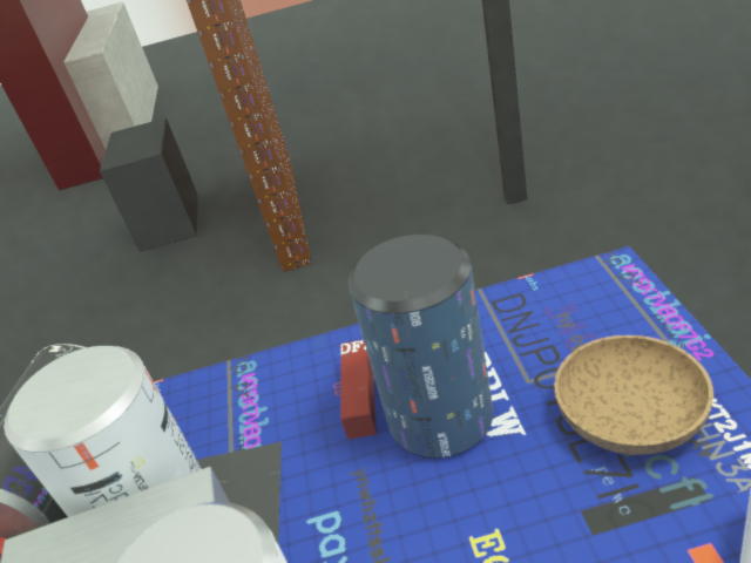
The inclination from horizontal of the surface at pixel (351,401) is 0 degrees.
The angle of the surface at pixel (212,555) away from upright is 90 degrees.
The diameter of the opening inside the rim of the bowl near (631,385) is 8.1 centimeters.
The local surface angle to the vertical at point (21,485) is 40 degrees.
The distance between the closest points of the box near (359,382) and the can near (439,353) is 0.9 centimeters.
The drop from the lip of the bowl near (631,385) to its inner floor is 1.9 centimeters.
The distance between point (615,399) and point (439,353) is 12.9 centimeters.
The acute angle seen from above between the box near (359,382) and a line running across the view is 88 degrees.
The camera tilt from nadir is 54 degrees.
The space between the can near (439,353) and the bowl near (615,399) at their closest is 3.8 centimeters.
